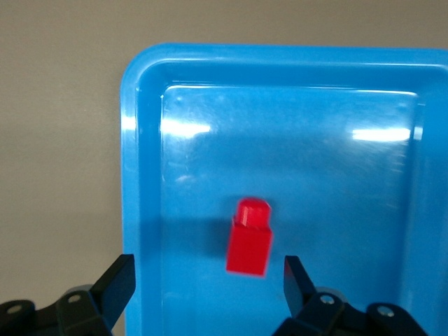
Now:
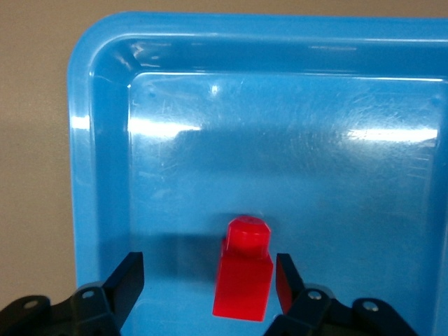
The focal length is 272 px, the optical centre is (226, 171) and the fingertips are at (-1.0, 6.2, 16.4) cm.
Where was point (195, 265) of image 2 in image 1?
[212, 236]
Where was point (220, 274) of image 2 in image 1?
[231, 240]
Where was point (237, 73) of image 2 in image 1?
[245, 87]
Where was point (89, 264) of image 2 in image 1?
[133, 239]
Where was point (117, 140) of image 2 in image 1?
[153, 137]
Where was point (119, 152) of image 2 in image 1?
[154, 147]
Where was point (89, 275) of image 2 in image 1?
[133, 250]
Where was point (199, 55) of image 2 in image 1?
[216, 73]
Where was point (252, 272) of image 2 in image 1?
[256, 238]
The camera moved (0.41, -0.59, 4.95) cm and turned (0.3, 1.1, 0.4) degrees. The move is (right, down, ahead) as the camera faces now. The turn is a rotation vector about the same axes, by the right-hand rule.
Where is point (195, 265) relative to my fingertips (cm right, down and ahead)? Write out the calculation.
In image 1: (212, 236)
Lens distortion: small
Corrected for the turn = (212, 236) rotated by (-0.3, -1.1, -0.4) degrees = (207, 238)
Disparity in y = 238 - 265 = -27 px
Pixels from centre = 238 - 171 = 67 px
Depth = (focal length * move down - pixels from centre * move ahead) / disparity = (272 * (-0.59) - 67 * 4.95) / (-27) = (-160.48 - 331.65) / (-27) = -492.13 / (-27) = 18.2 cm
Right of the camera = (x - centre x) * depth / focal length = (195 - 226) * 18.2 / 272 = -2.1 cm
Down from the camera = (y - centre y) * depth / focal length = (265 - 171) * 18.2 / 272 = 6.3 cm
From the fingertips = (right, down, depth) - fingertips = (-2.1, 6.3, 18.2) - (-1.0, 6.2, 16.4) = (-1.1, 0.1, 1.8) cm
Is that point where the fingertips would close? no
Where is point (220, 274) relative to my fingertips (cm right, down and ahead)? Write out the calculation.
In image 1: (231, 240)
Lens distortion: small
Corrected for the turn = (231, 240) rotated by (-0.3, -1.1, -0.4) degrees = (226, 241)
Disparity in y = 241 - 274 = -33 px
Pixels from centre = 241 - 171 = 70 px
Depth = (focal length * move down - pixels from centre * move ahead) / disparity = (272 * (-0.59) - 70 * 4.95) / (-33) = (-160.48 - 346.5) / (-33) = -506.98 / (-33) = 15.4 cm
Right of the camera = (x - centre x) * depth / focal length = (220 - 226) * 15.4 / 272 = -0.3 cm
Down from the camera = (y - centre y) * depth / focal length = (274 - 171) * 15.4 / 272 = 5.8 cm
From the fingertips = (right, down, depth) - fingertips = (-0.3, 5.8, 15.4) - (-1.0, 6.2, 16.4) = (0.7, -0.4, -1.0) cm
Is that point where the fingertips would close? yes
